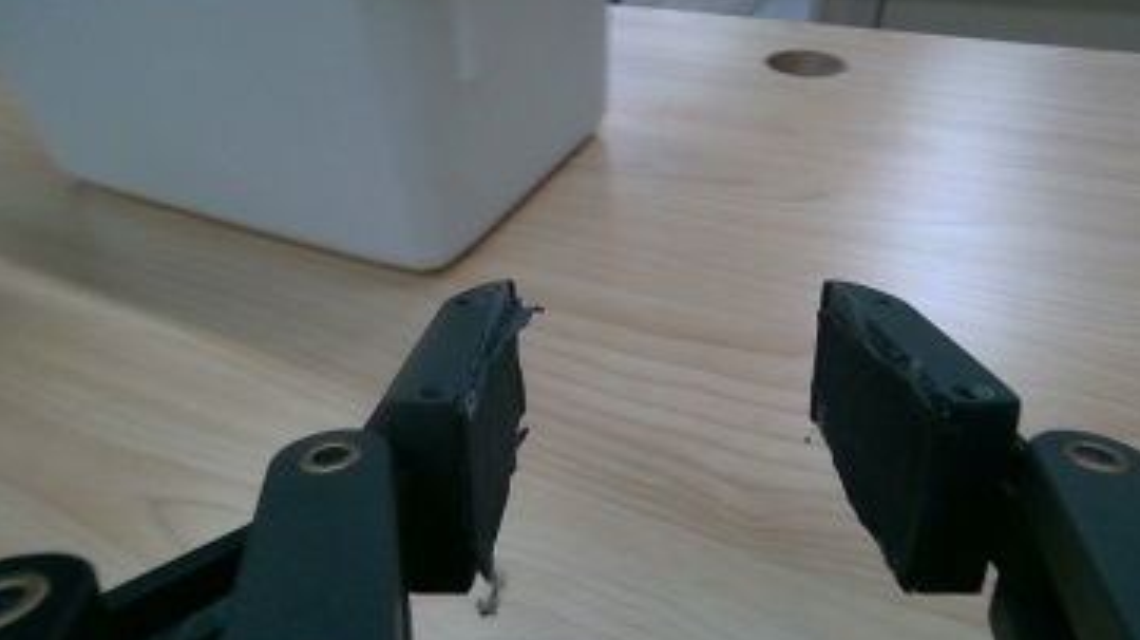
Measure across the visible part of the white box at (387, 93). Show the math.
Real span ≈ 24.1 cm
Edge pixels: (20, 93), (603, 93)
Span in pixels = 603 - 20 = 583 px
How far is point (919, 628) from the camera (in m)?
0.147
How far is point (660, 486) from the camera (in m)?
0.178
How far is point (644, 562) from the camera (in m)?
0.161
